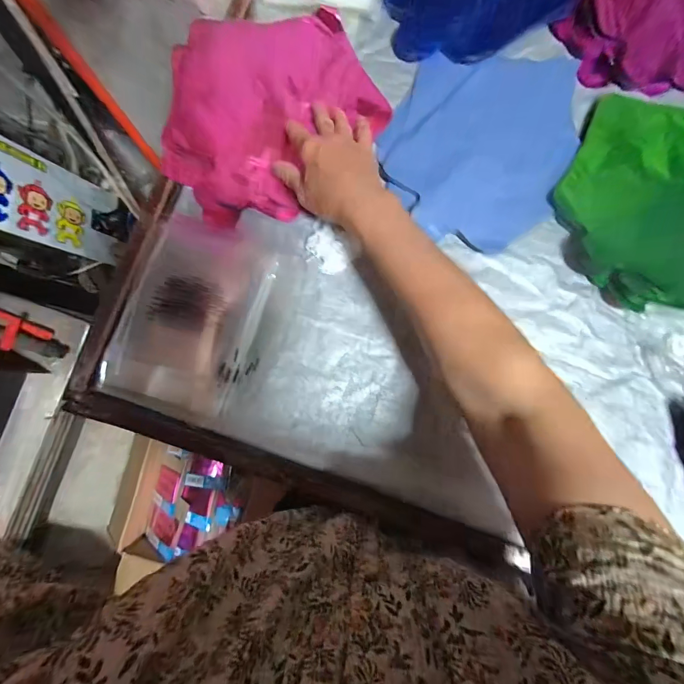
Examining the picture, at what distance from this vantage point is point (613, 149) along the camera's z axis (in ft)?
1.352

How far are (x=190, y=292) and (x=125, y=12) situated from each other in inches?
15.32

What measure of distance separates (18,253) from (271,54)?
1.131 m

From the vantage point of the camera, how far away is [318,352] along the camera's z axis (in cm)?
38.8

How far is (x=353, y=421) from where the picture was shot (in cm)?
37.5

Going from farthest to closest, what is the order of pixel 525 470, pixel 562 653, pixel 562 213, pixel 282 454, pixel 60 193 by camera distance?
pixel 60 193
pixel 562 213
pixel 282 454
pixel 525 470
pixel 562 653

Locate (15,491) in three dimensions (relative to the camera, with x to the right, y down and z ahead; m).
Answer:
(-0.860, 0.395, 0.931)

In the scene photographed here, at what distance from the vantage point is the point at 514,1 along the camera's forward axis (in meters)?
0.440

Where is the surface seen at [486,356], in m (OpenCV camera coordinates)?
(0.105, 0.010, 0.256)

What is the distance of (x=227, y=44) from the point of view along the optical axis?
0.420 meters

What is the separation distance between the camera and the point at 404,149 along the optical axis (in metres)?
0.416

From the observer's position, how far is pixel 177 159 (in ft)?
1.302

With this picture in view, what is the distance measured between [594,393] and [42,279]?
1.499m

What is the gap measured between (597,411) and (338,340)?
0.293m

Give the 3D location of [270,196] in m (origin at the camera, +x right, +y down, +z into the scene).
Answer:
(-0.083, -0.168, 0.407)

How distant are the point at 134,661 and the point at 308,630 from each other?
10.7cm

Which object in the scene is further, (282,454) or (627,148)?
(627,148)

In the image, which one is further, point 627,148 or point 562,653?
point 627,148

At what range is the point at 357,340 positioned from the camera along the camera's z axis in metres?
0.390

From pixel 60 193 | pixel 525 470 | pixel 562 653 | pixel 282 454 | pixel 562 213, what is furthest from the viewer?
pixel 60 193

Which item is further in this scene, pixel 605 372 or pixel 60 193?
pixel 60 193

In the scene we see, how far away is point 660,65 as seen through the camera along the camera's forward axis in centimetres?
42.5

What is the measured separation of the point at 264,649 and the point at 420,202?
40.9cm
